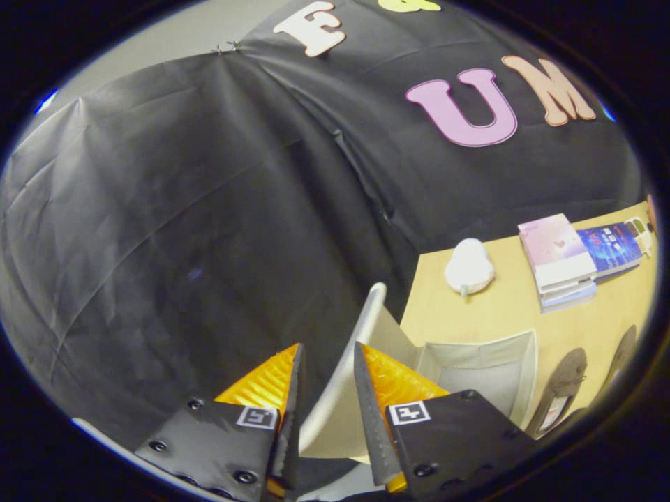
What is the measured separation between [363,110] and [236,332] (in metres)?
0.832

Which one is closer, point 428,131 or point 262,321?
point 262,321

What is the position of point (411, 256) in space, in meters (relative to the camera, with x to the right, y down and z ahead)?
(0.312, 0.026, 0.898)

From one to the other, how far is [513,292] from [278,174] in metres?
0.715

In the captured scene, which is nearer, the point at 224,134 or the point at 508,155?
the point at 224,134

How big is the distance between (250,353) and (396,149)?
824 mm

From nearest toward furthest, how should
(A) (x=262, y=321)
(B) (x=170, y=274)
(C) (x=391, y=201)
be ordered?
1. (B) (x=170, y=274)
2. (A) (x=262, y=321)
3. (C) (x=391, y=201)

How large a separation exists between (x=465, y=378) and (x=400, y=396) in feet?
1.532

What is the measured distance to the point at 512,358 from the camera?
0.975 ft

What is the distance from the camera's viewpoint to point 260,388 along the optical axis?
3.14 inches

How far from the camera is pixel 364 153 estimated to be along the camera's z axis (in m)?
0.754

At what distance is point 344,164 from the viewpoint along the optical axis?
71.2 cm

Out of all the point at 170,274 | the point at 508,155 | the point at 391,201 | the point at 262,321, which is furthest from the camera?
the point at 391,201

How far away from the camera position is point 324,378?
20.63 inches

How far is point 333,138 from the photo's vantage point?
27.81 inches

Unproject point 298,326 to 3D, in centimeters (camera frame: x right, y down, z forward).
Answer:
(-8.7, 20.7, 51.4)

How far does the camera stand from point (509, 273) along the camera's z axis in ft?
1.677

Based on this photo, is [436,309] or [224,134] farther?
[436,309]

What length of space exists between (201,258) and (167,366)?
267 mm

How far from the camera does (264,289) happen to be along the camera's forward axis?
480 mm

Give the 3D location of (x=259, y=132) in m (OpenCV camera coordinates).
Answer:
(-0.206, -0.384, 0.534)

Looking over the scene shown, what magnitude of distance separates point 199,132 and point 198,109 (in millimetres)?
112

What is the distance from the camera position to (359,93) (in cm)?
59.1
